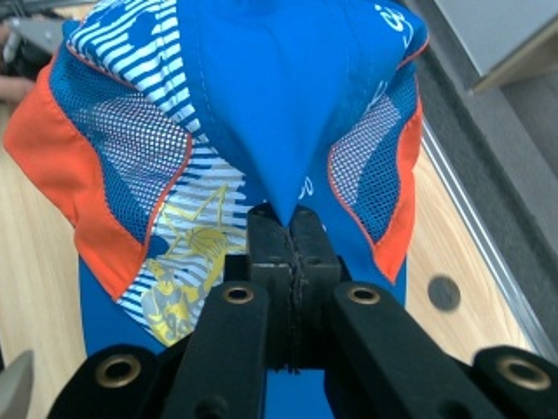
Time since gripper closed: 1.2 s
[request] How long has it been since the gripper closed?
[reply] It has been 1.2 s since the gripper closed.
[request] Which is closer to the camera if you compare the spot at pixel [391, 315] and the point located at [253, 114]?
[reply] The spot at pixel [391, 315] is the nearer one.
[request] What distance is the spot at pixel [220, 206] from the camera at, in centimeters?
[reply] It's 12.4 cm away.
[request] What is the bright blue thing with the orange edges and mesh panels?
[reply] It is a fabric item, with white stripes and a yellow graphic printed on it.
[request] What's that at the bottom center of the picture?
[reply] A black robotic gripper
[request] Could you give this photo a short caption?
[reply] A black gripper pinches a bright blue and orange fabric item above a wooden surface.
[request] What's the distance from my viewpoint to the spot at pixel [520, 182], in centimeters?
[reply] Estimated at 136.5 cm.
